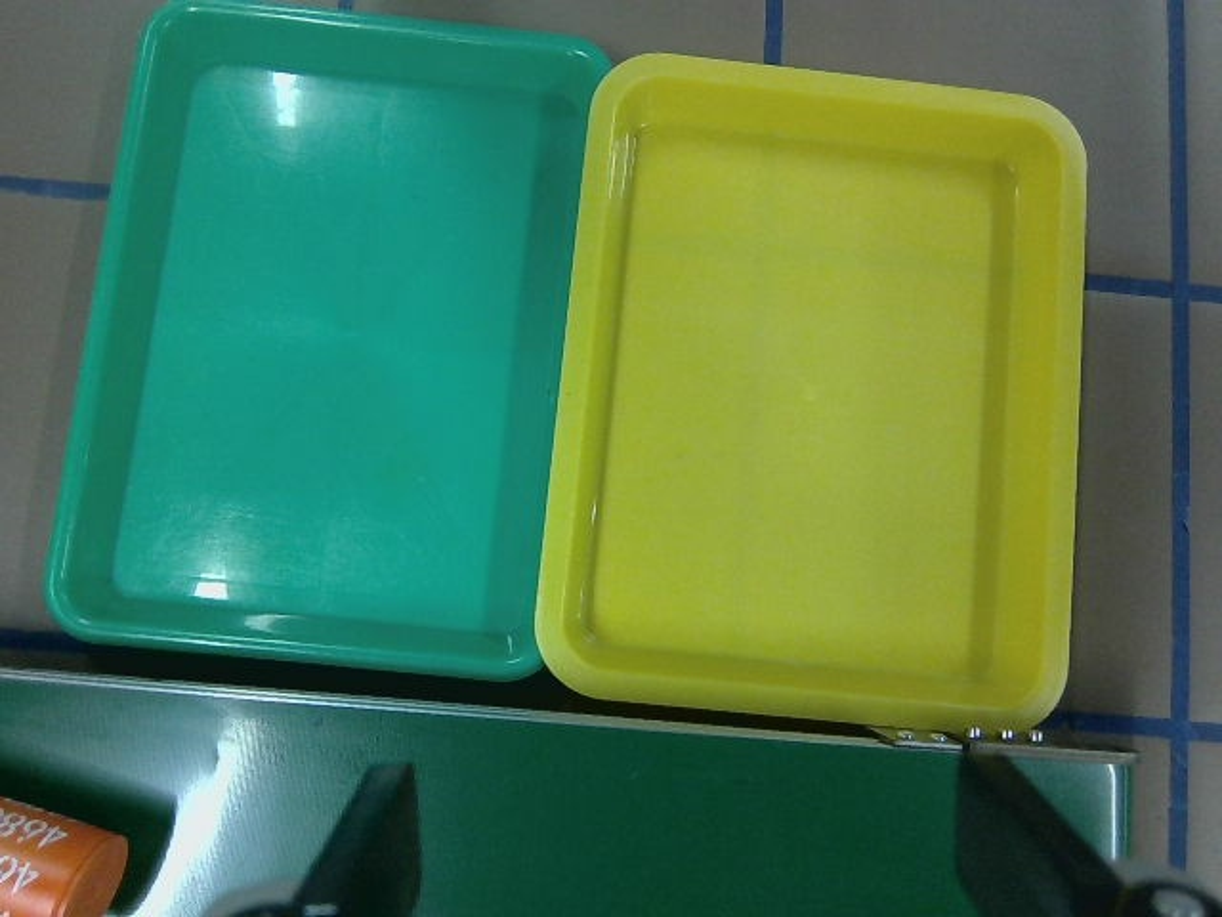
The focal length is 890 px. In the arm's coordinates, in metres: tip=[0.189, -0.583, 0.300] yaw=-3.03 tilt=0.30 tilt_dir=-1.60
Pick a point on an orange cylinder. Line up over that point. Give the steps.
Orange cylinder: pixel (62, 864)
Going straight down, the gripper lands at: (621, 681)
Offset right in the image ~ -0.223 m
Offset up in the image ~ -0.062 m
Image right, in the arm's axes = (cos(yaw), sin(yaw)) = (cos(-3.03), sin(-3.03)) = (-0.994, -0.111)
Image up, in the arm's axes = (-sin(yaw), cos(yaw)) = (0.111, -0.994)
Move = offset right * image right + offset up * image up = -0.223 * (-0.994, -0.111) + (-0.062) * (0.111, -0.994) = (0.215, 0.086) m
Target = tip + move = (0.189, -0.583) + (0.215, 0.086) = (0.404, -0.497) m
Length of the move = sqrt(0.215**2 + 0.086**2) = 0.232 m
Lined up to begin with (within 0.02 m)? 0.232 >= 0.02, so no
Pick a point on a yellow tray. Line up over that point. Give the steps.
Yellow tray: pixel (816, 453)
Going straight down, the gripper lands at: (621, 681)
Offset right in the image ~ 0.107 m
Offset up in the image ~ 0.113 m
Image right, in the arm's axes = (cos(yaw), sin(yaw)) = (cos(-3.03), sin(-3.03)) = (-0.994, -0.111)
Image up, in the arm's axes = (-sin(yaw), cos(yaw)) = (0.111, -0.994)
Move = offset right * image right + offset up * image up = 0.107 * (-0.994, -0.111) + 0.113 * (0.111, -0.994) = (-0.094, -0.124) m
Target = tip + move = (0.189, -0.583) + (-0.094, -0.124) = (0.095, -0.707) m
Length of the move = sqrt((-0.094)**2 + (-0.124)**2) = 0.156 m
Lined up to begin with (within 0.02 m)? 0.156 >= 0.02, so no
